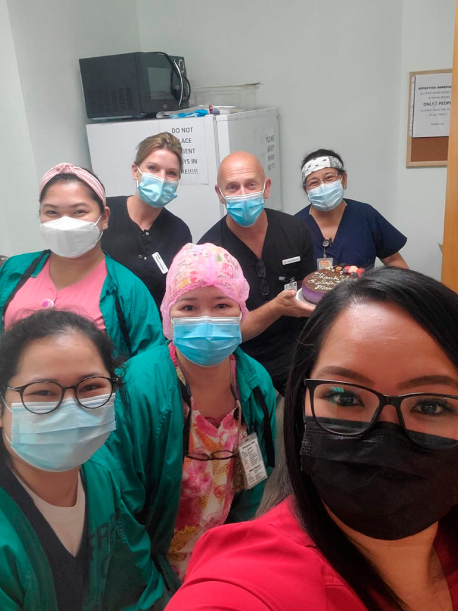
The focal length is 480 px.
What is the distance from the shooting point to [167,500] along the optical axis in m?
1.28

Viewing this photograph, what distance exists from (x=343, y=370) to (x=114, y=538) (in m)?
0.64

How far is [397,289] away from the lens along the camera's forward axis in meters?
0.77

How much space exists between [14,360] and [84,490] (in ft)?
0.98

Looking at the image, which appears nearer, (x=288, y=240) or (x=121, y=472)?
(x=121, y=472)

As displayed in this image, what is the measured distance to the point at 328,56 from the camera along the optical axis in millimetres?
3230

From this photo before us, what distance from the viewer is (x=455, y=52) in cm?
176

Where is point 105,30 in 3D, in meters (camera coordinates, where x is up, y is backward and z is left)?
(1.86, -3.24, 0.84)

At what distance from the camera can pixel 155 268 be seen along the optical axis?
2.07 meters

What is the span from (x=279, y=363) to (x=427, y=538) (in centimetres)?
126

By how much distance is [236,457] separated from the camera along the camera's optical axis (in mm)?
1409

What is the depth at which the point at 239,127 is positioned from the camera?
2.94 metres

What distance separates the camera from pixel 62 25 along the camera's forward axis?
2842mm

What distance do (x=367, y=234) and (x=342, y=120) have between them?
1.35 metres

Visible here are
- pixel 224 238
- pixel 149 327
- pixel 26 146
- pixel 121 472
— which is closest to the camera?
pixel 121 472

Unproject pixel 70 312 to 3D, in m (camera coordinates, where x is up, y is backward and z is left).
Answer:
(-0.01, -1.00, 0.33)

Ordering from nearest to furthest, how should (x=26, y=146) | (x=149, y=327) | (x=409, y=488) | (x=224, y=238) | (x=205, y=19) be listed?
(x=409, y=488) → (x=149, y=327) → (x=224, y=238) → (x=26, y=146) → (x=205, y=19)

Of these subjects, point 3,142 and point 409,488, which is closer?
point 409,488

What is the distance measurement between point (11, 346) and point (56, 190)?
2.76 ft

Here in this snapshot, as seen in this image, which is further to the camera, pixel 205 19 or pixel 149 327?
pixel 205 19

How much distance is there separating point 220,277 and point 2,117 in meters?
1.98

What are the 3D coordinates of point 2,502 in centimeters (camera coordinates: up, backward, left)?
(-33, -79, 38)

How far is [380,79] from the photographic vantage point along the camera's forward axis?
315cm
